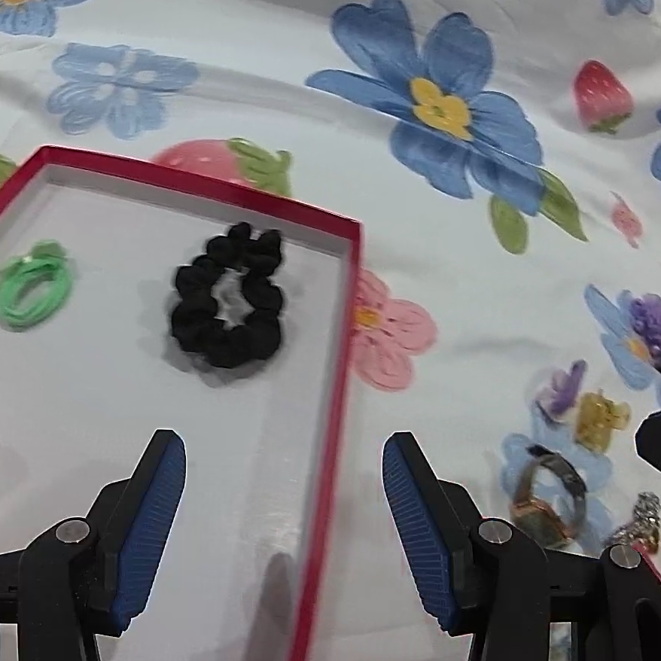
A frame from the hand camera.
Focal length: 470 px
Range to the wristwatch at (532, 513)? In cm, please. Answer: 21.2 centimetres
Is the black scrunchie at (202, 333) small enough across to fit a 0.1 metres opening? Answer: yes
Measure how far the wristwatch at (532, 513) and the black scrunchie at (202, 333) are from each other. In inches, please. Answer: 7.8 inches
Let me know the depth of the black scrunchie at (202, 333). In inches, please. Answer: 8.4 inches
